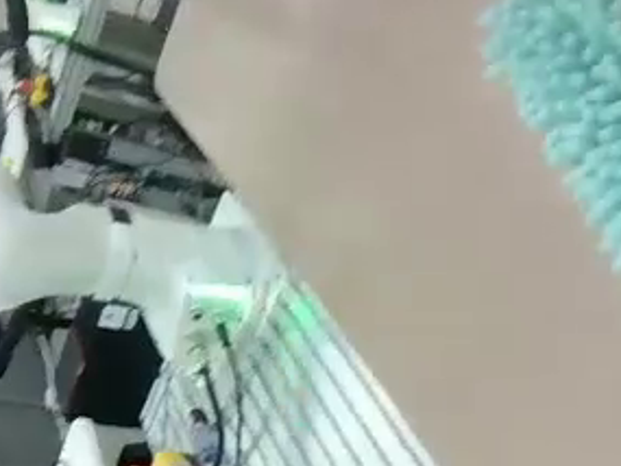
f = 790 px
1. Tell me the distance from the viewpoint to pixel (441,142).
~532 mm.
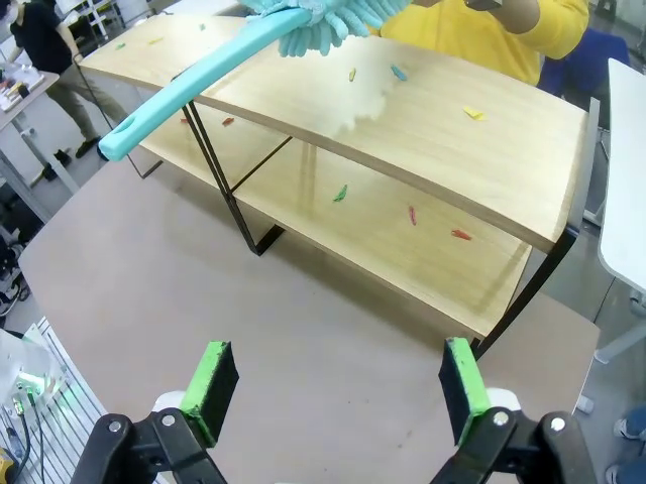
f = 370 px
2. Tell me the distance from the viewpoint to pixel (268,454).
~458 mm.
